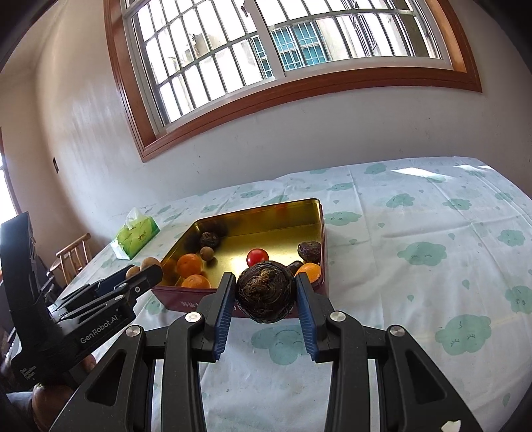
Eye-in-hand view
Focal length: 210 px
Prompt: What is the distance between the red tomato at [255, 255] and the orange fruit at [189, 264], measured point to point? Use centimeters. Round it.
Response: 11 centimeters

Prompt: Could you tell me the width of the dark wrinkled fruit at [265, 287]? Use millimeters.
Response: 33 millimeters

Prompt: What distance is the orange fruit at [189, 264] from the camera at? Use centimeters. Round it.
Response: 29 centimeters

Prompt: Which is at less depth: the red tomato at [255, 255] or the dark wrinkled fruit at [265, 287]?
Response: the dark wrinkled fruit

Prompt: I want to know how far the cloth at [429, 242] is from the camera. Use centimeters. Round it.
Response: 21 centimeters

